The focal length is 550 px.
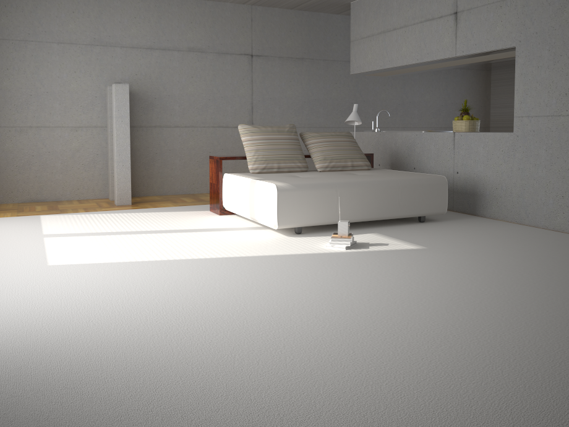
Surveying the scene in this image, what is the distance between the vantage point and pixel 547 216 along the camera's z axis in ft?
18.7

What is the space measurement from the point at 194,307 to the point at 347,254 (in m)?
1.73

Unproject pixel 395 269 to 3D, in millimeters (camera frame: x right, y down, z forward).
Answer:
(832, 416, 4126)

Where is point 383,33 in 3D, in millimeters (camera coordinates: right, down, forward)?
(1497, -2705, 8019)

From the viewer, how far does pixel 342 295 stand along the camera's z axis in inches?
138

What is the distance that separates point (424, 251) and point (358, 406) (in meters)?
2.78

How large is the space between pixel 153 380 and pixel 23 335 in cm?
94

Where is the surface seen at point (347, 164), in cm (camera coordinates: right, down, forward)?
(80, -62, 690)

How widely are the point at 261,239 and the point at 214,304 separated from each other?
1936 millimetres

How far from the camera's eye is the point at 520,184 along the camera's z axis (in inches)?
236

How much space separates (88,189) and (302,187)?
4.30 meters

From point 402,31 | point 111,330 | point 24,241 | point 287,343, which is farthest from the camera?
point 402,31

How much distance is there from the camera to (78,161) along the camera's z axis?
323 inches

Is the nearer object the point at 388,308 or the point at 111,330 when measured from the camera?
the point at 111,330

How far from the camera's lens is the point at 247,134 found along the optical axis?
6673mm

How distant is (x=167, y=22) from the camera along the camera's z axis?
8.44 meters

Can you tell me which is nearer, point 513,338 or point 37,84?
point 513,338

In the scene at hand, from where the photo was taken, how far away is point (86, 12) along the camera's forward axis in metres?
7.94

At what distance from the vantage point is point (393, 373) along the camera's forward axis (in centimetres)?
240

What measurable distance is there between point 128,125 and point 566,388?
255 inches

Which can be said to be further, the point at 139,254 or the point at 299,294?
the point at 139,254

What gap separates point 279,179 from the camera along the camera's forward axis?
18.9 ft

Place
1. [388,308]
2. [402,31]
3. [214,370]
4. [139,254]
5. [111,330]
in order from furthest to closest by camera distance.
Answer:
[402,31] > [139,254] > [388,308] > [111,330] > [214,370]
